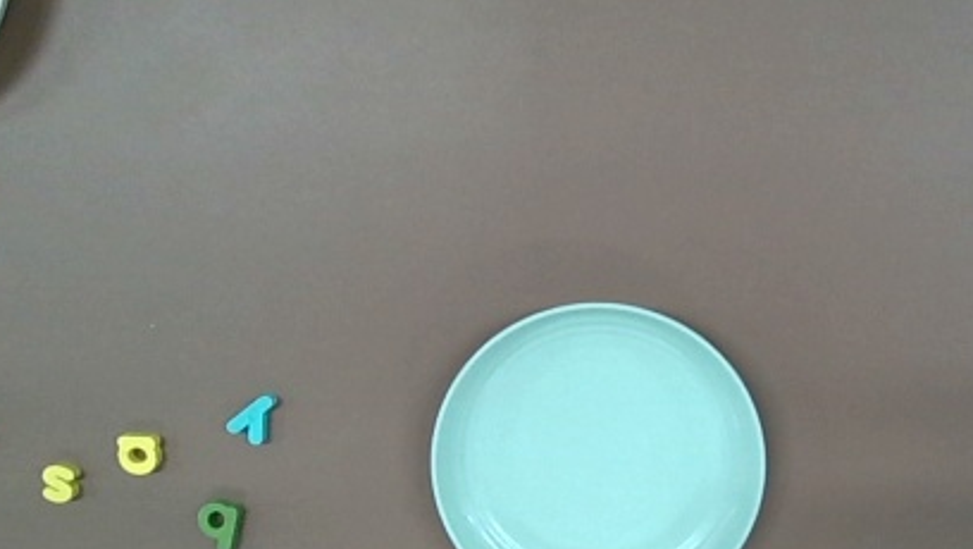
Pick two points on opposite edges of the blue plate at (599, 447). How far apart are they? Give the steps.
Physical span ≈ 19.7 cm
Edges: (432, 463), (764, 463)
Apparent span = 764 − 432 = 332 px
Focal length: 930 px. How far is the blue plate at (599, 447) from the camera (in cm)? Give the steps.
Distance from the camera = focal length × physical span / apparent span = 930 × 19.7 / 332 = 55.2 cm
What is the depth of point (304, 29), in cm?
52.9
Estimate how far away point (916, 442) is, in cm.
56.4
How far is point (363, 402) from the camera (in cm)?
56.9
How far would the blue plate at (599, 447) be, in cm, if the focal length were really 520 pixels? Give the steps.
Distance from the camera = focal length × physical span / apparent span = 520 × 19.7 / 332 = 30.9 cm
